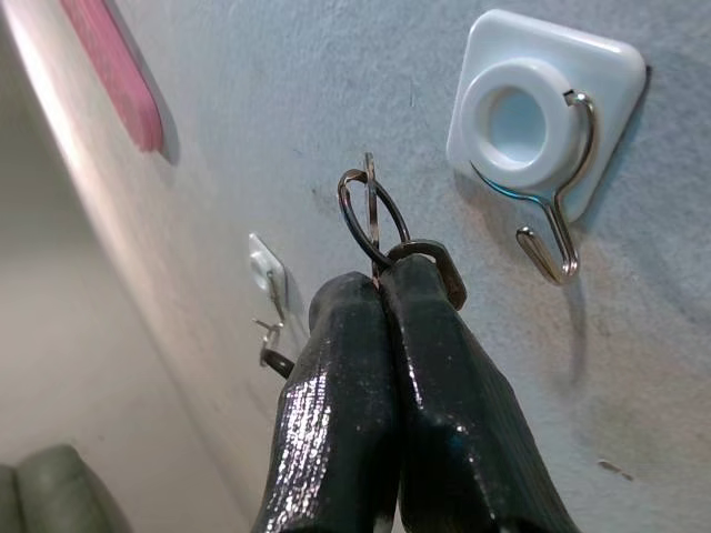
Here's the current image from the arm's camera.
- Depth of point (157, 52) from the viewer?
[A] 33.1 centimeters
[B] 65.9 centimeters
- [A] 33.1 centimeters
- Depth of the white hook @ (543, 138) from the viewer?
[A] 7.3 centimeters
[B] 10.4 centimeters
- [B] 10.4 centimeters
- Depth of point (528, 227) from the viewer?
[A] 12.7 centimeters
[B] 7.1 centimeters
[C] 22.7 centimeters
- [A] 12.7 centimeters
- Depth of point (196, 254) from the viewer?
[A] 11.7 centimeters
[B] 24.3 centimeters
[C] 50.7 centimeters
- [C] 50.7 centimeters
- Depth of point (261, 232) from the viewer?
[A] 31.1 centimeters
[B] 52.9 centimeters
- [A] 31.1 centimeters
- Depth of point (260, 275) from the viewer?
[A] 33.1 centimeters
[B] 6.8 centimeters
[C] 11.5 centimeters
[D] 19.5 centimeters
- [A] 33.1 centimeters
